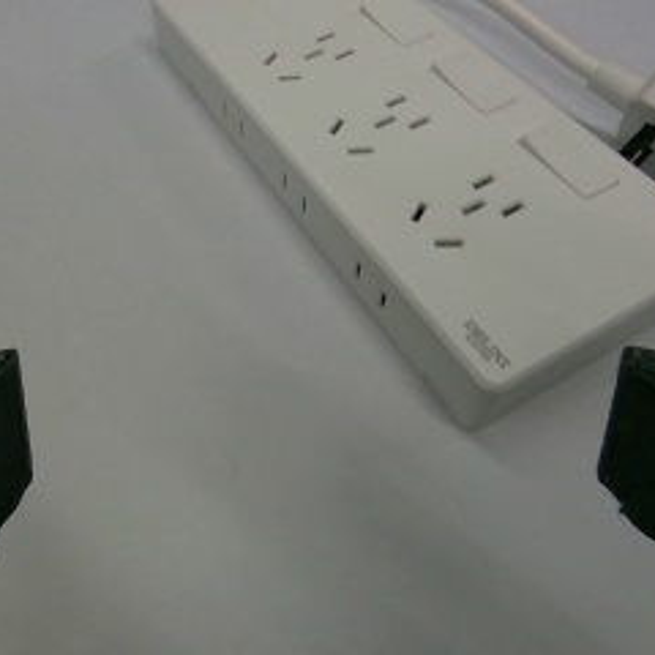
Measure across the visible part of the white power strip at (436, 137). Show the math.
Real size ~ 8.8 cm
Edges: (313, 238), (512, 76)
Size in the image = sqrt((512 - 313)**2 + (238 - 76)**2) = 257 px
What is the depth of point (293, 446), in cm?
16.5
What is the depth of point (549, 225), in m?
0.17
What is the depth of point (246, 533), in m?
0.15
